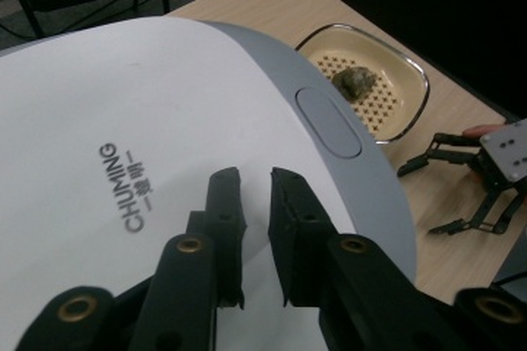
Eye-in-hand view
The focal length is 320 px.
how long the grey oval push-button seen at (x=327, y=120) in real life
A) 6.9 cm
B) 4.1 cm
B
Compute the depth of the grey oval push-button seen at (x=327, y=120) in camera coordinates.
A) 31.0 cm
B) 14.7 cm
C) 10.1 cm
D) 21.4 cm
B
